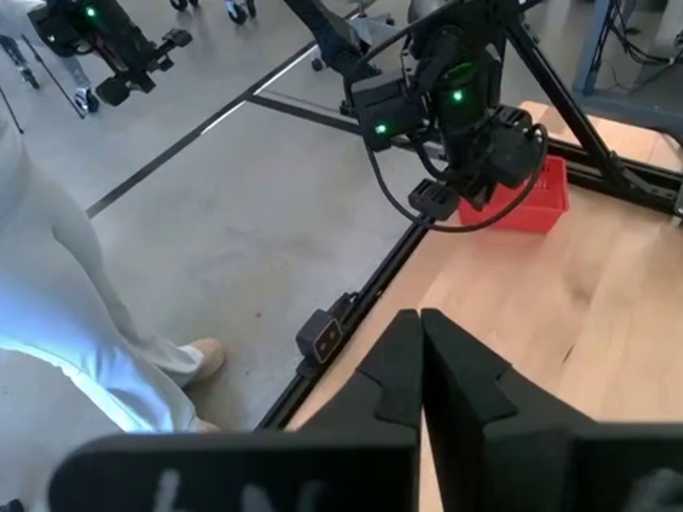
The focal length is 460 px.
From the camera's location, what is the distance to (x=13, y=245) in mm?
800

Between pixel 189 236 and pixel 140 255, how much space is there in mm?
218

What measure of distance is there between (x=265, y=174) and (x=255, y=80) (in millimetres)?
953

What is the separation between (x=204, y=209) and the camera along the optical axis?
2.154 metres

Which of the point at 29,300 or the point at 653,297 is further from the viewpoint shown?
the point at 29,300

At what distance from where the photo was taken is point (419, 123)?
47.4cm

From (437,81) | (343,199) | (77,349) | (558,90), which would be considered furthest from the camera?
(343,199)

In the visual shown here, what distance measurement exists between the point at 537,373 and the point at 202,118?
2.563 meters

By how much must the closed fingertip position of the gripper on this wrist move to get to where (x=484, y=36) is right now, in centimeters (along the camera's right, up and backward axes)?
(11.5, 22.4, -30.7)

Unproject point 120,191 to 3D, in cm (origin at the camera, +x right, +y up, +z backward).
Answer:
(-107.8, 31.8, -232.4)

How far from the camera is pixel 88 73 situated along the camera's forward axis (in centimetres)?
318.1

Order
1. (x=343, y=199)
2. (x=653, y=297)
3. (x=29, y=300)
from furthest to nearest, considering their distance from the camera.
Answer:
(x=343, y=199) > (x=29, y=300) > (x=653, y=297)

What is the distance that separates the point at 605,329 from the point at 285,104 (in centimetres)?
241.7

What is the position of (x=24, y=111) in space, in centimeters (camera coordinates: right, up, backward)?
(-198.6, 91.1, -301.8)

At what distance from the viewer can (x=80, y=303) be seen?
0.929 metres

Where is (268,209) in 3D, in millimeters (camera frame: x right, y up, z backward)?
(-323, 208, -2085)

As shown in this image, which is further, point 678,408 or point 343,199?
point 343,199

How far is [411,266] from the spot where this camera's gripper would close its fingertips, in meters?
0.538

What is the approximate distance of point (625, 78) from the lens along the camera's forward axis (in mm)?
2096

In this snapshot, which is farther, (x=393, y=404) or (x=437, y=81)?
(x=437, y=81)

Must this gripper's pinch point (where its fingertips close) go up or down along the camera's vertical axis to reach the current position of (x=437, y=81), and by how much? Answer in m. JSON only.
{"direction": "up", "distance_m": 0.187}

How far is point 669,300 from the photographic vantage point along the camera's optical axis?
537mm

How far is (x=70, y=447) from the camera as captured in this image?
4.871 feet

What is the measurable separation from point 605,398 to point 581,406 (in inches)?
1.14

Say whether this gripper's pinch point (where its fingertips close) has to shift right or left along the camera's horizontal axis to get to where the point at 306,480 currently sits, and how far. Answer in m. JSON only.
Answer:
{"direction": "left", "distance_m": 0.022}

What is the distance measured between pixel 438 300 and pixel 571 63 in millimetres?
2426

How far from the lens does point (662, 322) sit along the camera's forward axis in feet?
1.710
